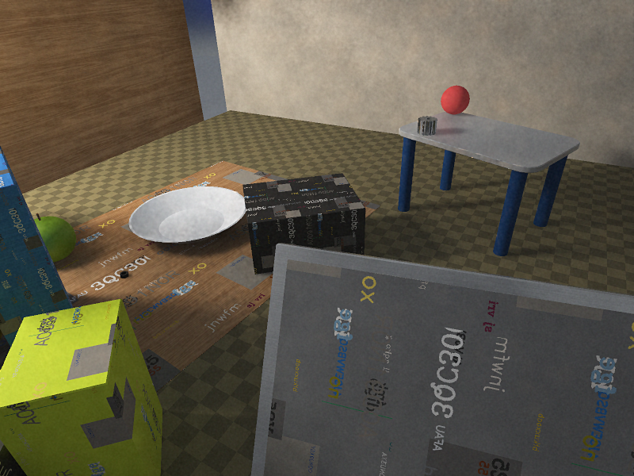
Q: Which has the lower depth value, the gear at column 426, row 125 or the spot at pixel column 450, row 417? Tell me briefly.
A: The spot at pixel column 450, row 417.
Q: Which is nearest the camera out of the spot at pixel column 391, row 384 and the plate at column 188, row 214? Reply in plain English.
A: The spot at pixel column 391, row 384, by the look of it.
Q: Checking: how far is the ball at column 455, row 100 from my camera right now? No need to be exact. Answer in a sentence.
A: It's about 25 inches away.
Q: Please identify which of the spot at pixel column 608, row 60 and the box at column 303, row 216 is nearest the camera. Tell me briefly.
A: The box at column 303, row 216.
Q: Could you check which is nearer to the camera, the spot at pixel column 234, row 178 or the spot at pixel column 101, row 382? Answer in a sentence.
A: The spot at pixel column 101, row 382 is closer to the camera.
